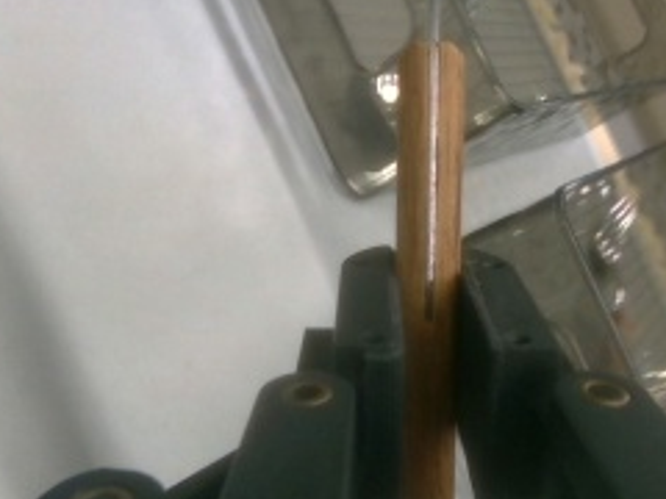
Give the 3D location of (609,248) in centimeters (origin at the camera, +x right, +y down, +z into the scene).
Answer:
(17.5, -0.1, 37.1)

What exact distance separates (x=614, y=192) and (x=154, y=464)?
352mm

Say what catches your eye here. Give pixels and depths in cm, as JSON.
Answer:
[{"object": "handle", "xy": [428, 173], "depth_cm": 8.5}]

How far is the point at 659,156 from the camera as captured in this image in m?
0.383

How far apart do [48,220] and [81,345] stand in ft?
0.110

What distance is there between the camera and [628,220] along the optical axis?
0.402 metres

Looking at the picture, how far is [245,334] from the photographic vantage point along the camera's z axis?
18.6 centimetres

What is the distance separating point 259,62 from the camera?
0.748 ft

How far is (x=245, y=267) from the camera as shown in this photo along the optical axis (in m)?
0.194

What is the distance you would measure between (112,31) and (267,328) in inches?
4.11

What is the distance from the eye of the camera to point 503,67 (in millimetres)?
358

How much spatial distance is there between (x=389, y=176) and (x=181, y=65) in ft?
0.264

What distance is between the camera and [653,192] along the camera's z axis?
390 mm

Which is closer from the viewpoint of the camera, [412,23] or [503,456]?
[503,456]

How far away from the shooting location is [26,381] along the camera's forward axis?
0.472 ft

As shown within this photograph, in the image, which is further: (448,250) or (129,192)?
(129,192)

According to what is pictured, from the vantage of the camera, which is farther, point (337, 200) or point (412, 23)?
point (337, 200)

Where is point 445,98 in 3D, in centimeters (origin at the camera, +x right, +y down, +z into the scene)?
(1.6, -2.2, 8.7)
